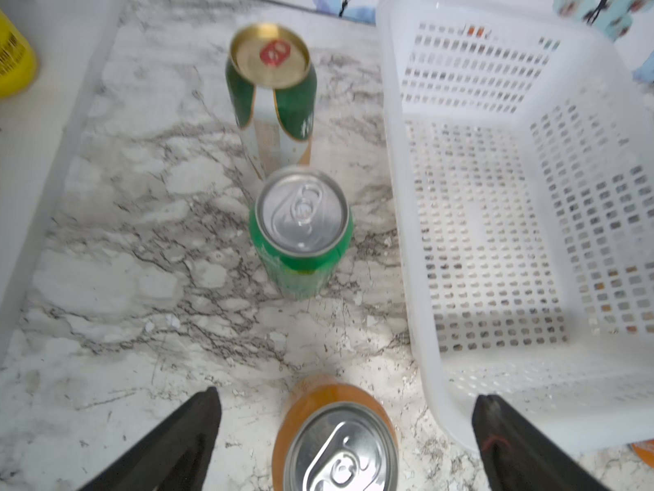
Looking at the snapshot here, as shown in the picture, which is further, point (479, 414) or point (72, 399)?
point (72, 399)

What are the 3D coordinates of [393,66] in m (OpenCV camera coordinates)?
(0.054, -0.135, 0.221)

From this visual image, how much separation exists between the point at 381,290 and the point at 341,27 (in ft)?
1.116

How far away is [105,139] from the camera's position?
286 mm

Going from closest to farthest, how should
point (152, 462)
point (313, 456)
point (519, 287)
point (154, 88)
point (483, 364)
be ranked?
point (152, 462) < point (313, 456) < point (483, 364) < point (519, 287) < point (154, 88)

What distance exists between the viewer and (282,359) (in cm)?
24.1

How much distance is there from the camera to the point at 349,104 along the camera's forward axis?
33.8 cm

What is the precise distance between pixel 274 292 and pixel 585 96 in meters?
0.367

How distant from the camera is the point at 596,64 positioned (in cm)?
26.4

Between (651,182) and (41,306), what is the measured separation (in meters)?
0.515

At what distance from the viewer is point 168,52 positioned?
328 millimetres

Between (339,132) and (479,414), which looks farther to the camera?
(339,132)

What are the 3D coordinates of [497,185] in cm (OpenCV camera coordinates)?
(20.9, -6.8, 32.4)

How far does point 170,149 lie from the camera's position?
11.45 inches

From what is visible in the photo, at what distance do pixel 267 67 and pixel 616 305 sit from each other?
35.3 centimetres

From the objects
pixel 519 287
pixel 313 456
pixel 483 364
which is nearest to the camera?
pixel 313 456

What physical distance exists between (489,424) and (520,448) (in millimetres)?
15

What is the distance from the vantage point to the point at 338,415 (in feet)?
0.451

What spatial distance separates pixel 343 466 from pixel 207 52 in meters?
0.400

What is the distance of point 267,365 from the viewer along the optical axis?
0.782 ft

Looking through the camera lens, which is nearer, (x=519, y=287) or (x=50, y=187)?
(x=50, y=187)

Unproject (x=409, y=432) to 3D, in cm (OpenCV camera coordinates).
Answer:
(7.3, 15.3, 23.3)

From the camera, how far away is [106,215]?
0.263 m
